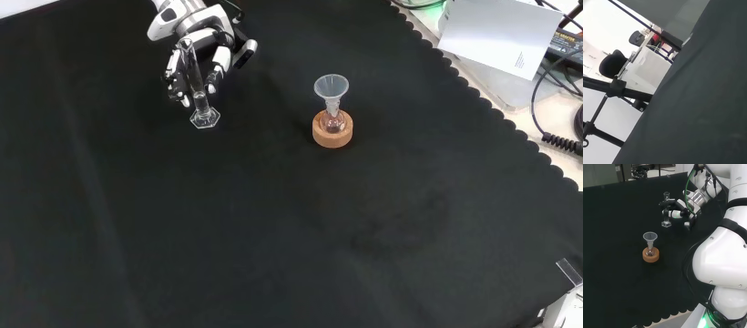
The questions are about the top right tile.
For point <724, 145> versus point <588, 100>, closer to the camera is point <724, 145>.
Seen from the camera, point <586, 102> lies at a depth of 2.2m.
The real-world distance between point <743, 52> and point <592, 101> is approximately 1.9m.
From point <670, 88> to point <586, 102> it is 1.7m.
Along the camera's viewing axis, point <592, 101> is 2.2m out.
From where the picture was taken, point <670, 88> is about 0.6m away.
